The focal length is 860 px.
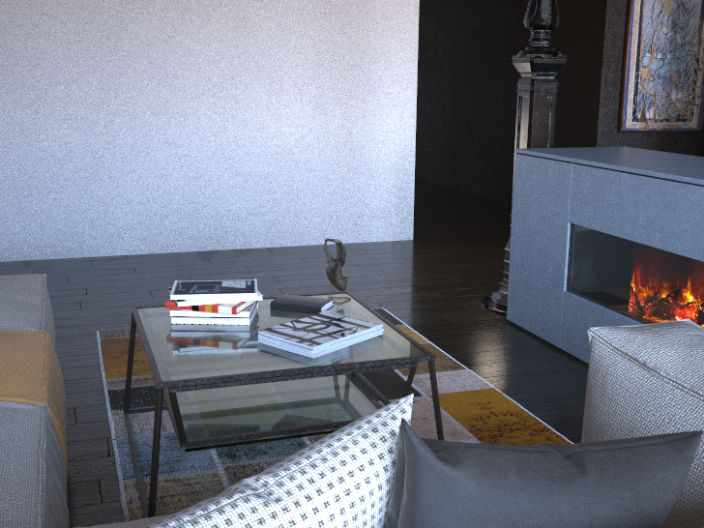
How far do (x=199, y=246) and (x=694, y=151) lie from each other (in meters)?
4.03

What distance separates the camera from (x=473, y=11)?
841 cm

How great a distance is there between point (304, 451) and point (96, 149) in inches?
188

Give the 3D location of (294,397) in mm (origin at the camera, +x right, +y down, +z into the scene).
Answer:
(-177, 412, 2632)

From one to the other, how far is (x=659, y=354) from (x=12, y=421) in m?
1.43

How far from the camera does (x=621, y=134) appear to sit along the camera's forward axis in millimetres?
6647

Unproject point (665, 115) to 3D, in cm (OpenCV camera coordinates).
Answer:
(244, -116, 668)

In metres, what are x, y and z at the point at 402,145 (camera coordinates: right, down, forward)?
(0.36, -0.84, 6.09)

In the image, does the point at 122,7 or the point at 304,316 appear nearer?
the point at 304,316

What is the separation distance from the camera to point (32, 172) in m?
5.35

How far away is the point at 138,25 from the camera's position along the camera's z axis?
5.37 m

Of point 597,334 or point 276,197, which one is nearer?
point 597,334

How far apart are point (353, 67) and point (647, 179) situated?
3126 millimetres

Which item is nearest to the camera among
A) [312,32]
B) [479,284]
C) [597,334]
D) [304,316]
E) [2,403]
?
[597,334]

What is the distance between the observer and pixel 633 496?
106 centimetres

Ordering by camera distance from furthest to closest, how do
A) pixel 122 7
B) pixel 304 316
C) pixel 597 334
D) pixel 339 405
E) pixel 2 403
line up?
1. pixel 122 7
2. pixel 304 316
3. pixel 339 405
4. pixel 2 403
5. pixel 597 334

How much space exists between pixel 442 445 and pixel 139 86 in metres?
4.86

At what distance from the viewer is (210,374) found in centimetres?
221

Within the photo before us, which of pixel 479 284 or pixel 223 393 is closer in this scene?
pixel 223 393

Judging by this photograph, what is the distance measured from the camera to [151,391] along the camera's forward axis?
10.5 feet

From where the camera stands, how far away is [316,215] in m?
5.99

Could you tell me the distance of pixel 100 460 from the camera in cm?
264

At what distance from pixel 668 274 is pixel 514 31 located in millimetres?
5089
